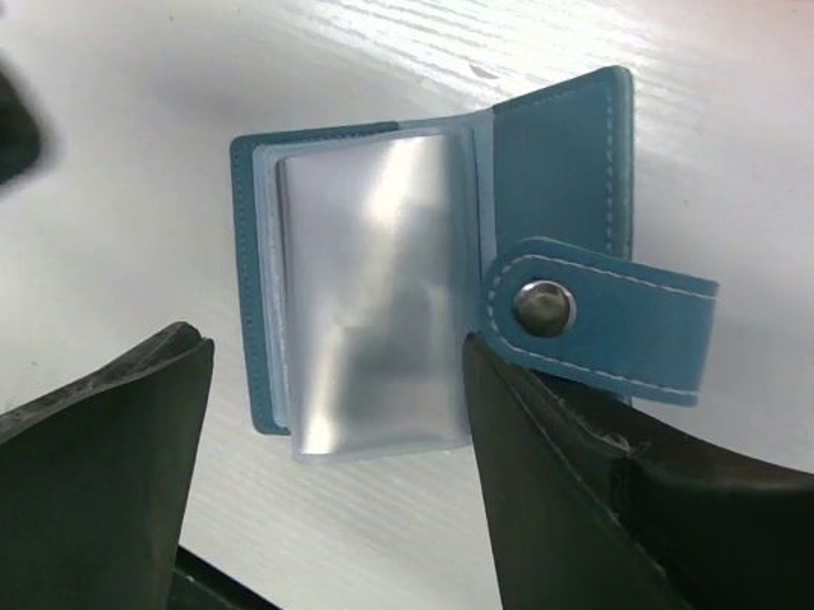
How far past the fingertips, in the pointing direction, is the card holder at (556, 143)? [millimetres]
33 millimetres

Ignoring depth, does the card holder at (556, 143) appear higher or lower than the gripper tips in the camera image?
higher

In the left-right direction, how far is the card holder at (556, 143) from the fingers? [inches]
right 2.0 inches

